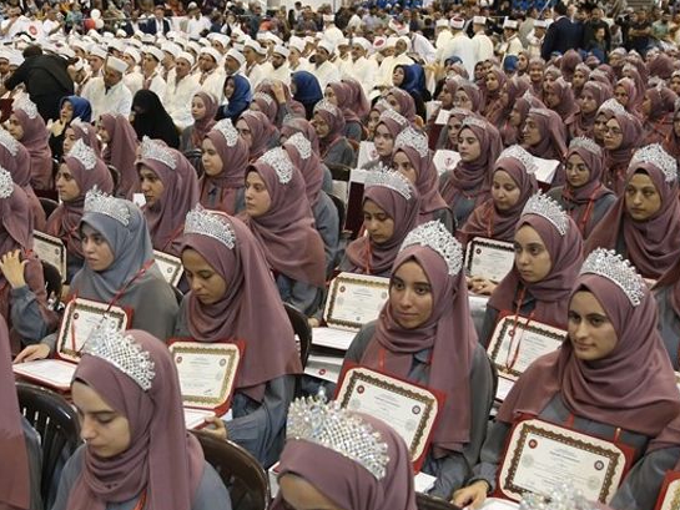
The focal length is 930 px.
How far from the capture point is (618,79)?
36.2 feet

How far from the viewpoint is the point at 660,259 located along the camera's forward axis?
449 centimetres

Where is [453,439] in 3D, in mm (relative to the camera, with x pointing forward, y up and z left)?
(2772, -537, -320)

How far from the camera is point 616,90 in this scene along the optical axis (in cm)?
927

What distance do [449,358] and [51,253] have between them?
2519 mm

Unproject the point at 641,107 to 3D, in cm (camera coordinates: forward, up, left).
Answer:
(981, 144, -292)

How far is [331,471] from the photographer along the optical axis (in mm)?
1706

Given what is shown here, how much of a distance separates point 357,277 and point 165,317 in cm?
80

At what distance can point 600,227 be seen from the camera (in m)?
4.62

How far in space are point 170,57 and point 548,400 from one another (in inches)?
373

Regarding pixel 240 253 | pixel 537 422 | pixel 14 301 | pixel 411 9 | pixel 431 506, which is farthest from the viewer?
pixel 411 9

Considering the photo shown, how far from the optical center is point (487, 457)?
9.20 feet

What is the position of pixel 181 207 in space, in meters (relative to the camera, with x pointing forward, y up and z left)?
(4.93, 0.25, 0.85)

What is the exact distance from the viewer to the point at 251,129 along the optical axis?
7.10 meters

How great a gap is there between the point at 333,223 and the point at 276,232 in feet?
3.41

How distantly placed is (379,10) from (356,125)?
48.8 ft

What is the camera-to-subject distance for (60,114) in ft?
27.6

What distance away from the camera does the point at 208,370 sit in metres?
3.10

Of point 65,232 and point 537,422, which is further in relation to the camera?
point 65,232

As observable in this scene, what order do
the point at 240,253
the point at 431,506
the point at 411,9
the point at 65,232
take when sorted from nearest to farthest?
the point at 431,506, the point at 240,253, the point at 65,232, the point at 411,9

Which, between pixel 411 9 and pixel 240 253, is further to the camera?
pixel 411 9

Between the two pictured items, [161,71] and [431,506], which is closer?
[431,506]

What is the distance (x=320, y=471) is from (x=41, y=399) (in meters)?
1.26
